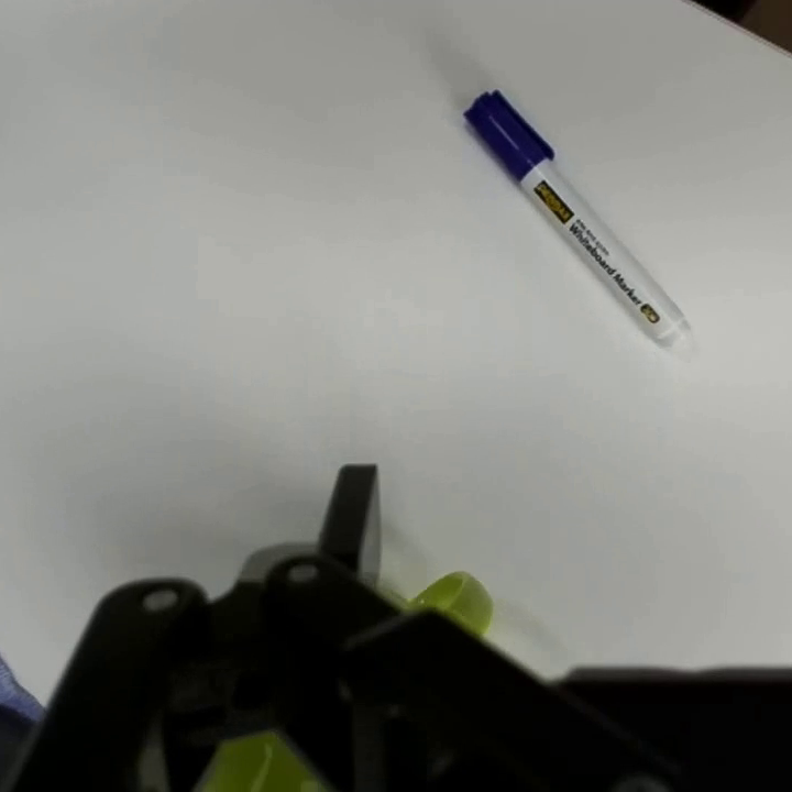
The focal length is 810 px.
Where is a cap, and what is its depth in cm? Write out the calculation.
Pixel: (515, 141)
Opposite edges: (475, 101), (535, 165)
Size in pixels = √((535 - 475)² + (165 - 101)²) = 88 px
Actual size ≈ 3.7 cm
Distance from the camera = focal length · actual size / size in pixels = 810 · 3.7 / 88 = 34.1 cm
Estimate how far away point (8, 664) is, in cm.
36.8
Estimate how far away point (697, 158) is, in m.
0.345
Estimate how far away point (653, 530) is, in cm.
35.3
